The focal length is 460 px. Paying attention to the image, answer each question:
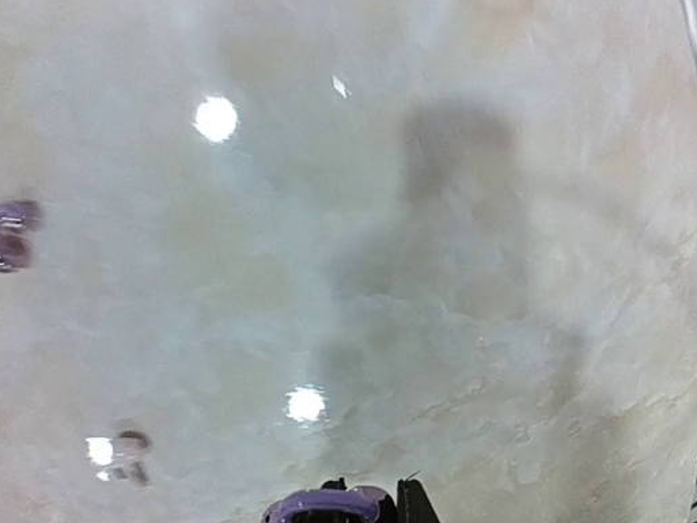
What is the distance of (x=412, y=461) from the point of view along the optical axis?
0.629ft

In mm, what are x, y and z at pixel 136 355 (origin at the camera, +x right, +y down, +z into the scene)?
(-86, 38, 173)

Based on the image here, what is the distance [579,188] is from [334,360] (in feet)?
0.386

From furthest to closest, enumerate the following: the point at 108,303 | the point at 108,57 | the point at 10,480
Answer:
the point at 10,480 → the point at 108,303 → the point at 108,57

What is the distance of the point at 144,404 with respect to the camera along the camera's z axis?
17.9 centimetres

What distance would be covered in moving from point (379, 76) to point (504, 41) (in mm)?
49

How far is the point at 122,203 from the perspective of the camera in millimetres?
158

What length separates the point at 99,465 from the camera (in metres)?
0.187

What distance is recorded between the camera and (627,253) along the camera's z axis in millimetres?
173

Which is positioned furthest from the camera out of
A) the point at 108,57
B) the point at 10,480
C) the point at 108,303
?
the point at 10,480

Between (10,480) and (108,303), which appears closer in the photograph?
(108,303)

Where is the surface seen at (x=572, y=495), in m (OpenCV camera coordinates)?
(0.119, 0.125, 0.206)

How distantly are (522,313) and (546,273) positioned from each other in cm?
1.9

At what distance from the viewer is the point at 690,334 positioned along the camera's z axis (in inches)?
7.32

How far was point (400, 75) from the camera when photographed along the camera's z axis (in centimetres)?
15.2

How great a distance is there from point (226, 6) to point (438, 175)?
9.8 centimetres

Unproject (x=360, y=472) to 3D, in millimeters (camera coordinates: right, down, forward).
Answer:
(5, 94, 192)

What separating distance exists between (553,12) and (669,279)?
0.128 m

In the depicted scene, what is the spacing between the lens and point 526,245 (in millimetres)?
170

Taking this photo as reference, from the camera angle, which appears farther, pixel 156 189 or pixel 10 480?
pixel 10 480

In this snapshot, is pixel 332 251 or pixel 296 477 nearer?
pixel 332 251

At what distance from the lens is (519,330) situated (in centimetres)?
17.8

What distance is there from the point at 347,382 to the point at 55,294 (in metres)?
0.126
